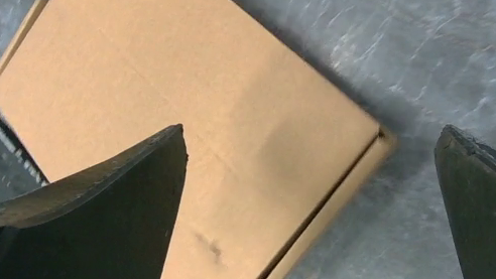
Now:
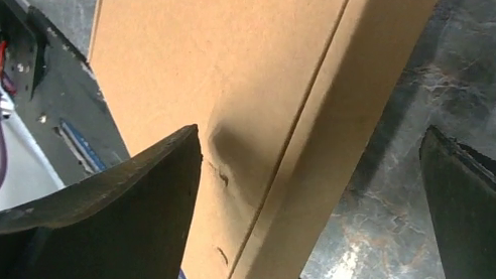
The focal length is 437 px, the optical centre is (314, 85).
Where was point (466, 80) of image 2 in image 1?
[382, 174]
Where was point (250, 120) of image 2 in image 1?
moved
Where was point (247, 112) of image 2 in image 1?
moved
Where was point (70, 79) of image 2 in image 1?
out of view
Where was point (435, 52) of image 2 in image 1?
hidden
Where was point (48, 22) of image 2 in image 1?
out of view
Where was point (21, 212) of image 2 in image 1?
on the gripper
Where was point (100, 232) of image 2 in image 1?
on the gripper
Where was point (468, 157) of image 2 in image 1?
on the gripper
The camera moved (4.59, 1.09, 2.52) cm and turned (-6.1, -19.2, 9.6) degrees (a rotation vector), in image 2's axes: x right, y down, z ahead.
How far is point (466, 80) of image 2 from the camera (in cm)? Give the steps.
Match in image 1: (382, 174)
Lens distortion: small
Without the rotation = (382, 174) rotated by (6.1, 19.2, -9.6) degrees = (556, 107)
Parallax in x = 556 − 466 = 90 px
Pixels from centre = 556 − 314 = 242 px
Depth = (focal length × move right − pixels from centre × move ahead) / parallax = (437 × 4.59 − 242 × 2.52) / 90 = (2005.83 − 609.84) / 90 = 1395.99 / 90 = 15.5 cm
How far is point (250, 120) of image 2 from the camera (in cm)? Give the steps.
Match in image 1: it moved, so can't triangulate
Estimated depth ≈ 13.8 cm
